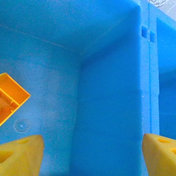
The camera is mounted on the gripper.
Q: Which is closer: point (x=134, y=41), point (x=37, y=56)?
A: point (x=134, y=41)
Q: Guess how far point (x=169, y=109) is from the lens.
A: approximately 23.8cm
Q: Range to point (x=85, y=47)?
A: approximately 19.5cm
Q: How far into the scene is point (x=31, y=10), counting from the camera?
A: approximately 14.2cm
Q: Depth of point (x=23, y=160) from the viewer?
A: approximately 6.9cm
